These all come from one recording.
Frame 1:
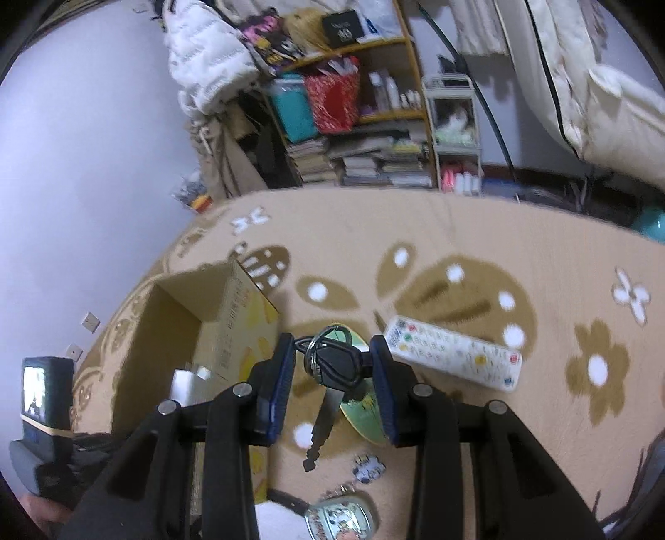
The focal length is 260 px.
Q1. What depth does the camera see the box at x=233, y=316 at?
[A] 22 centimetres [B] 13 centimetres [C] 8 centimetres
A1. A

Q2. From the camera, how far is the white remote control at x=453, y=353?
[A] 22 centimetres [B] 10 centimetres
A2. A

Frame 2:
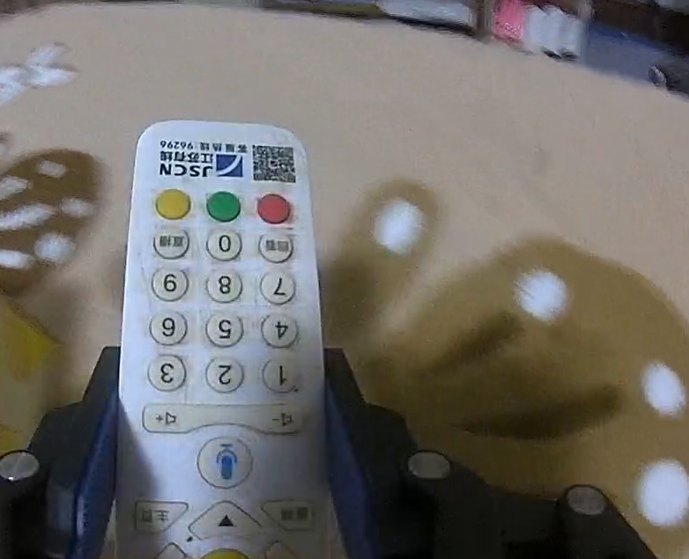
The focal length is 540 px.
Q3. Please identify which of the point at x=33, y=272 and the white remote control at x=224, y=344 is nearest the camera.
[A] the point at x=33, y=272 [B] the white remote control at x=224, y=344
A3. B

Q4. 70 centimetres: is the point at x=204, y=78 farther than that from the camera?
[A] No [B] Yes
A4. A

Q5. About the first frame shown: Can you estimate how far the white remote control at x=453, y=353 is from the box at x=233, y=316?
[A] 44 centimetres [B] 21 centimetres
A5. B

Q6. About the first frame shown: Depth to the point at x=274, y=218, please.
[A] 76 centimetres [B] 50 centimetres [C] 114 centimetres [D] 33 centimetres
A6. B

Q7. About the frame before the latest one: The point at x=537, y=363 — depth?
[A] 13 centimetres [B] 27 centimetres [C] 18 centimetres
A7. C

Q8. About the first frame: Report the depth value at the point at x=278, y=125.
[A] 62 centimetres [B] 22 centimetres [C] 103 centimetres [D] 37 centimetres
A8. C

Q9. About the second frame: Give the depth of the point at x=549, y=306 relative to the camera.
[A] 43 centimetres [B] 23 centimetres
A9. B

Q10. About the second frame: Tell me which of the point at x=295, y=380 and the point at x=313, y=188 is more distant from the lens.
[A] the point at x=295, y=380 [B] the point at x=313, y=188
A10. B

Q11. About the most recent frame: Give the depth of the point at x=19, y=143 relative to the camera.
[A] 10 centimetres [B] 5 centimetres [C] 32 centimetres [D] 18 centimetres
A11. C

